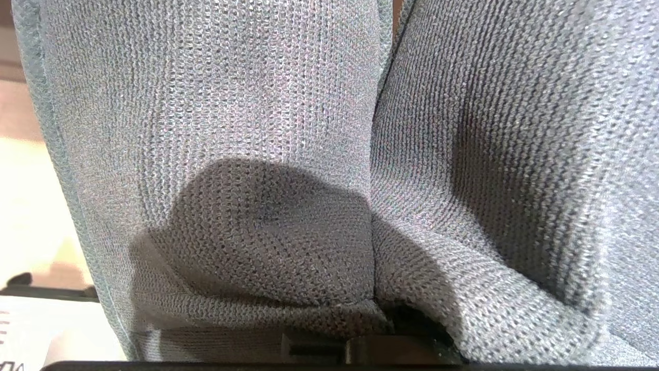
true distance the spot at (x=72, y=331) to the spot at (x=22, y=172): 47.1 centimetres
the spot at (x=22, y=172) camera range: 64.6 centimetres
nearest pick (the spot at (x=72, y=331), the spot at (x=65, y=233)): the spot at (x=72, y=331)
front-most of the spot at (x=99, y=331), the spot at (x=51, y=182): the spot at (x=99, y=331)
real distance the spot at (x=99, y=331) to the spot at (x=73, y=264): 32.8 centimetres
the spot at (x=73, y=264) depth estimate: 60.4 centimetres
